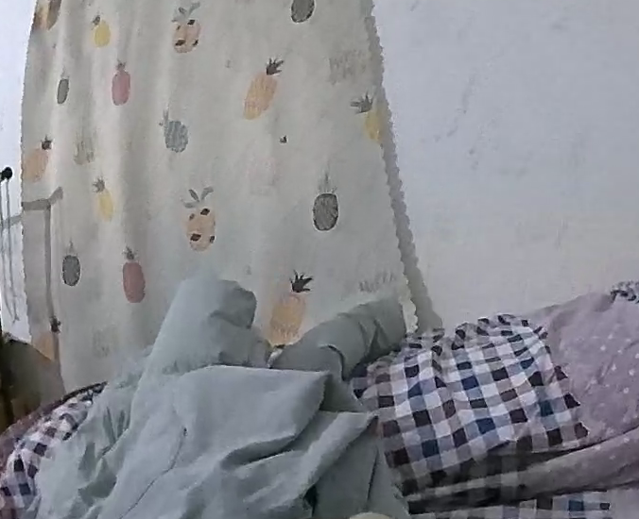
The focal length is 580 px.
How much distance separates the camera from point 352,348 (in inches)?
38.52

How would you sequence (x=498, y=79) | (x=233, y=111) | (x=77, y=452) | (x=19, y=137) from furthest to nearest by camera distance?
(x=19, y=137)
(x=233, y=111)
(x=498, y=79)
(x=77, y=452)

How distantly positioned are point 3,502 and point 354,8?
1.443 m

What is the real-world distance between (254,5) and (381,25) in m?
0.383

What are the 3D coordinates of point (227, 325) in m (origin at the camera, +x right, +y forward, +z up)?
(-0.138, 0.863, -0.094)

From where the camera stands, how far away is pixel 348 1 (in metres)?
1.491

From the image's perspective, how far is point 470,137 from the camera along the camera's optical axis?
1.368m

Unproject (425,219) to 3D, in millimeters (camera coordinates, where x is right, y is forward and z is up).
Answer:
(251, 1385, 99)

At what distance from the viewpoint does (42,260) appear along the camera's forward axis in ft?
5.685

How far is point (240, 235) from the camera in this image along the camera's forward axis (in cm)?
152.8

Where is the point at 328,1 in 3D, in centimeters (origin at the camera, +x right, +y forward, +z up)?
(-0.1, 150.8, 72.4)

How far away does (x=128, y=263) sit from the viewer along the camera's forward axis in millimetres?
1627

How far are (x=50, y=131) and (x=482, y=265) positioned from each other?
142.4cm

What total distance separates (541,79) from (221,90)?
84.0cm

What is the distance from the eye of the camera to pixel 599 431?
0.766 metres

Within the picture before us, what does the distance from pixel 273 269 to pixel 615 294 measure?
0.827 m

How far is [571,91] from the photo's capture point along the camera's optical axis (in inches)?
51.29

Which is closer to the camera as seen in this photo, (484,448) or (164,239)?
(484,448)

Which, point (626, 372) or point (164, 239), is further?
point (164, 239)

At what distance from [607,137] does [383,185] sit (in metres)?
0.559

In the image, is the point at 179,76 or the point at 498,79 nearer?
the point at 498,79

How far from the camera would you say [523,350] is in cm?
90.6

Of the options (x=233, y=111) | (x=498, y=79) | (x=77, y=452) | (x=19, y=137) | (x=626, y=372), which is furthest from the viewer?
(x=19, y=137)
